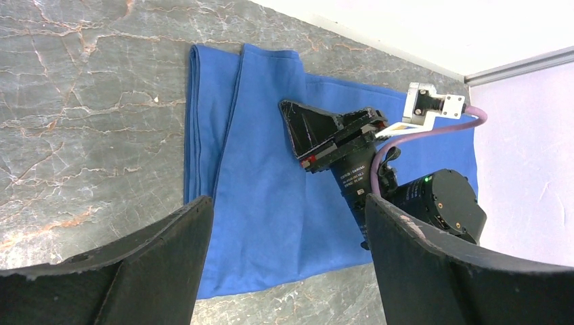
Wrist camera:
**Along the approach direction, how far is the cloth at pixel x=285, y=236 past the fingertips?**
around 8.5 centimetres

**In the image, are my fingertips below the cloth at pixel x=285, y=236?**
no

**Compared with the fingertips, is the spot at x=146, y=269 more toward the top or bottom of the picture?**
bottom

